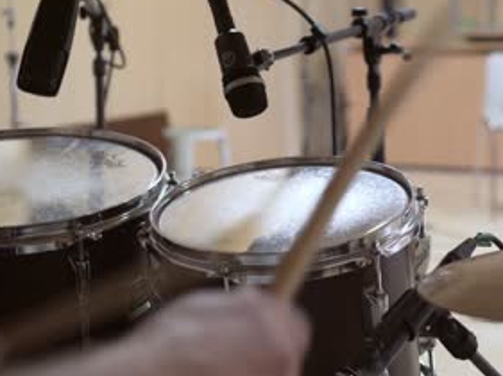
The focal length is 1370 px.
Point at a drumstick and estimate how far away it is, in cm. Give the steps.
Location: (353, 163)
Opposite edges: (274, 292), (443, 13)
Size in pixels = √((443 - 274)² + (292 - 13)²) = 326 px
Real size ≈ 23.2 cm
Distance from the camera = focal length · real size / size in pixels = 1370 · 23.2 / 326 = 97.5 cm
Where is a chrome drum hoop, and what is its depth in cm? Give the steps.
Location: (265, 262)
Opposite edges: (147, 237), (419, 222)
Size in pixels = √((419 - 147)² + (237 - 222)²) = 272 px
Real size ≈ 30.3 cm
Distance from the camera = focal length · real size / size in pixels = 1370 · 30.3 / 272 = 152.6 cm
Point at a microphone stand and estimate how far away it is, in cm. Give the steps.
Location: (369, 49)
Opposite edges: (253, 56), (401, 47)
Size in pixels = √((401 - 253)² + (56 - 47)²) = 148 px
Real size ≈ 20.9 cm
Distance from the camera = focal length · real size / size in pixels = 1370 · 20.9 / 148 = 193.5 cm
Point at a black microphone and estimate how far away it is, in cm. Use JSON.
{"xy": [235, 56], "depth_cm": 155.1}
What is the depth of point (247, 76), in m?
1.542
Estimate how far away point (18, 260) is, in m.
1.569
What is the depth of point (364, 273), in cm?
154.8
